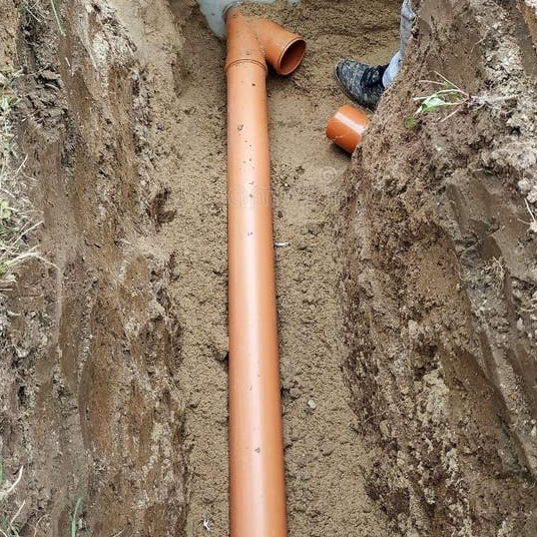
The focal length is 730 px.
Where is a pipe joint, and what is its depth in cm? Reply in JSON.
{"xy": [261, 42], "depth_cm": 211.0}
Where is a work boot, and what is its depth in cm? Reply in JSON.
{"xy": [361, 81], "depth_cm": 211.5}
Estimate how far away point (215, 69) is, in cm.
216.2
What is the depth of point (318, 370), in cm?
161.2
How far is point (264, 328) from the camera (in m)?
1.582
